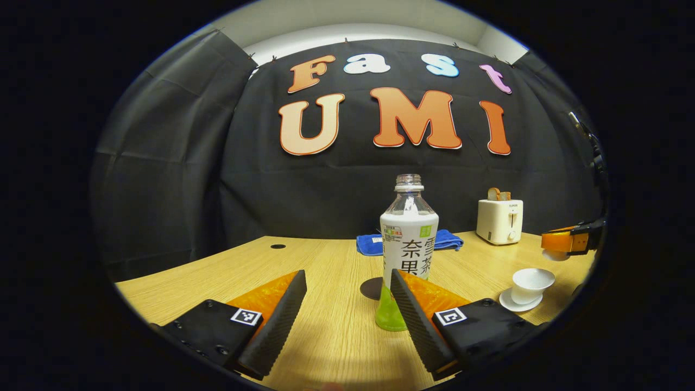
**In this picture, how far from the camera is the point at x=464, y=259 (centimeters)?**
About 35.3 cm from the camera.

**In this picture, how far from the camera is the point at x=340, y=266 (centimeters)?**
About 40.4 cm from the camera.

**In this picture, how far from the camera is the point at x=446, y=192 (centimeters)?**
About 58.9 cm from the camera.

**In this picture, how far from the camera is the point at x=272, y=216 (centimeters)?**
About 63.5 cm from the camera.

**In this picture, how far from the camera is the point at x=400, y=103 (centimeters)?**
About 58.7 cm from the camera.

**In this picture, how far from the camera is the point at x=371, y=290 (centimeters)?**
About 27.6 cm from the camera.

